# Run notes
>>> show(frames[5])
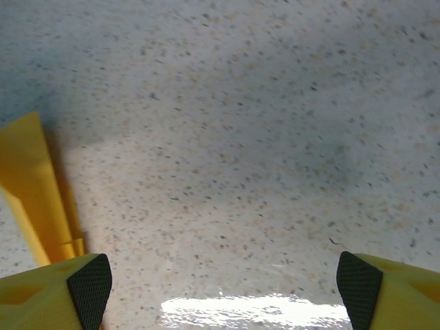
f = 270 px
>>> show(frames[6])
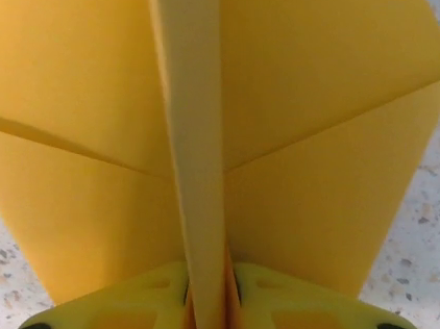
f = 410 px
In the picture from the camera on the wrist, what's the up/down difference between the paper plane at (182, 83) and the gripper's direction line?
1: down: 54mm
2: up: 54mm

2

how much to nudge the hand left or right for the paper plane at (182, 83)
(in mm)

left: 4mm

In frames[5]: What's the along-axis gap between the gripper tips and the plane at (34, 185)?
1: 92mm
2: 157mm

1

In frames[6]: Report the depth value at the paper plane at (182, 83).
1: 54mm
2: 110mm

1

